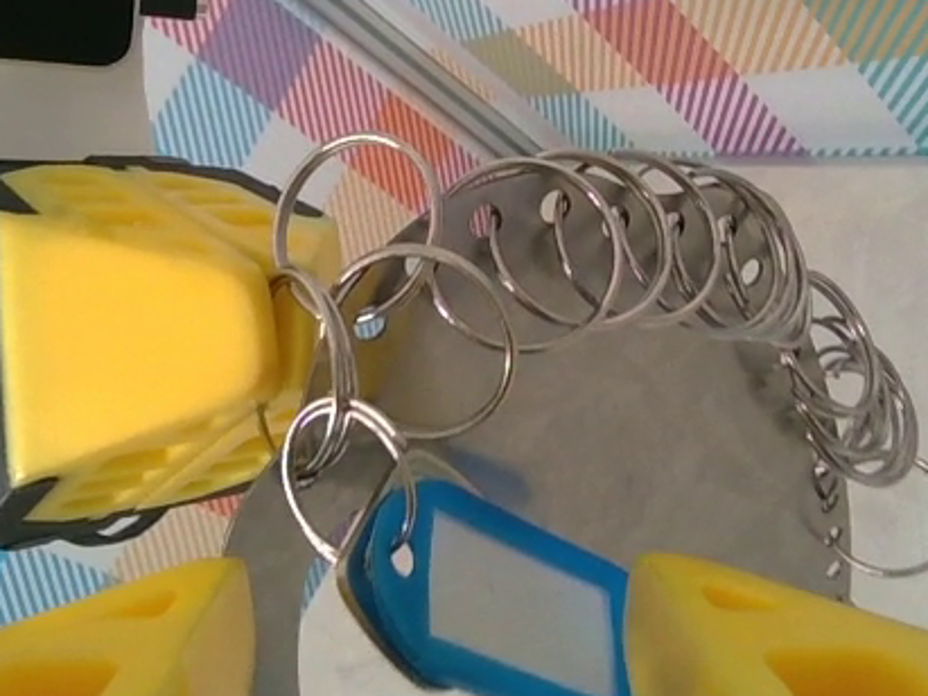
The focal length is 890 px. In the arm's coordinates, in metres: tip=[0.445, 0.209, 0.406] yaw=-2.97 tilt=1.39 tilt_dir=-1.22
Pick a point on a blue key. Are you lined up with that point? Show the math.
Blue key: at (486, 604)
Spot straight below the gripper: (434, 602)
Offset right in the picture ≈ 0.001 m
Offset up in the picture ≈ 0.002 m
Picture right, in the arm's axes = (cos(yaw), sin(yaw)) = (cos(-2.97), sin(-2.97)) = (-0.985, -0.171)
Picture up, in the arm's axes = (-sin(yaw), cos(yaw)) = (0.171, -0.985)
Move = offset right × picture right + offset up × picture up = 0.001 × (-0.985, -0.171) + 0.002 × (0.171, -0.985) = (-0.001, -0.002) m
Target = tip + move = (0.445, 0.209) + (-0.001, -0.002) = (0.444, 0.207) m
Length of the move = √((-0.001)² + (-0.002)²) = 0.002 m
Lined up (within 0.02 m)? 0.002 < 0.02, so yes
